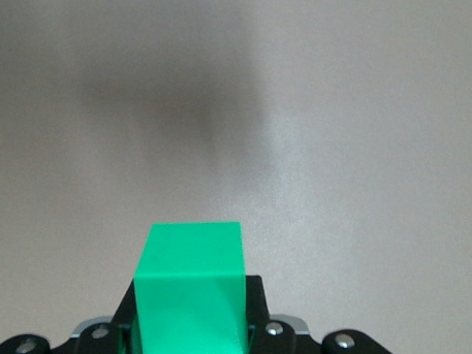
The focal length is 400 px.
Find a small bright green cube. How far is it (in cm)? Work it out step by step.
Position in the image: (190, 281)
Edges: (135, 294), (245, 291)
Span in the image = √((245 − 135)² + (294 − 291)²) = 110 px
Actual span ≈ 3.3 cm
Distance = focal length × actual span ÷ span in the image = 400 × 3.3 ÷ 110 = 12.0 cm
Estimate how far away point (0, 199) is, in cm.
30.4
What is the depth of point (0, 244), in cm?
30.7
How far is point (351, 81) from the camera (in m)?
0.293
